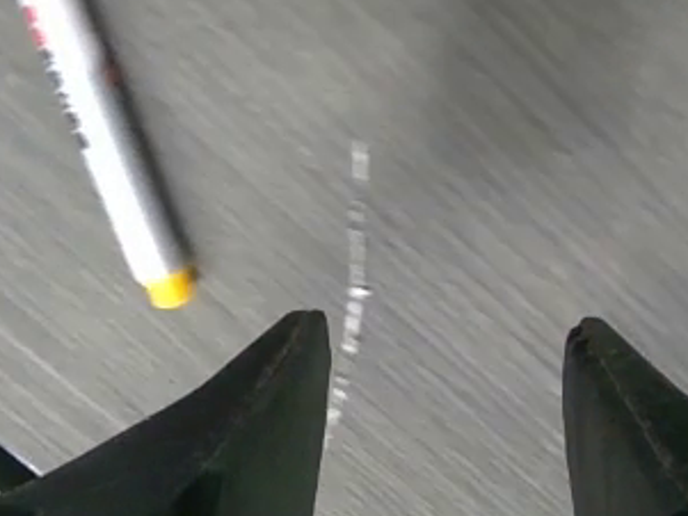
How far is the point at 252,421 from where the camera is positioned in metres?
0.100

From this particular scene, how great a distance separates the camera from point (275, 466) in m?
0.106

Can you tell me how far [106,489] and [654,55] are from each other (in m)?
0.136

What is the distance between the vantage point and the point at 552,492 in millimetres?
232

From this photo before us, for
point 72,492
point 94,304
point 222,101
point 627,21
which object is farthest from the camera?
point 94,304

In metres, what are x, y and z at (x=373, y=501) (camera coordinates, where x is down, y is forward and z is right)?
(0.059, 0.244, 0.008)

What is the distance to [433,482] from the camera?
0.238 m

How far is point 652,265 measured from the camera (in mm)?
200

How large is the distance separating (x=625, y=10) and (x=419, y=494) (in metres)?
0.125

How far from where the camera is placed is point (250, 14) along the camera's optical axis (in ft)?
0.634

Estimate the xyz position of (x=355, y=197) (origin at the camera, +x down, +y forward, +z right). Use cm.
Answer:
(-1.3, 20.7, 0.3)

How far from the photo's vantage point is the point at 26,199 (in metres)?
0.224

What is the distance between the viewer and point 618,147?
190mm

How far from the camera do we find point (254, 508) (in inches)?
3.85

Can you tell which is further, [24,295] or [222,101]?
[24,295]

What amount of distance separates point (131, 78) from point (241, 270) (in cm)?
4.7

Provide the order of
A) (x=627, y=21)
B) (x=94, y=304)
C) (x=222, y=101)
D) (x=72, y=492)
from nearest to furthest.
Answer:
(x=72, y=492) < (x=627, y=21) < (x=222, y=101) < (x=94, y=304)

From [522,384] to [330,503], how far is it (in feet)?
0.197

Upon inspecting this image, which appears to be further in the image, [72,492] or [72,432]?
[72,432]

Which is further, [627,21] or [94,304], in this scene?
[94,304]

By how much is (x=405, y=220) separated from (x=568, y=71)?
46 mm

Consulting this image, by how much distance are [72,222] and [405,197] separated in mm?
75

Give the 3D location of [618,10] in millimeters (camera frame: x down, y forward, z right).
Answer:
(-46, 177, 51)
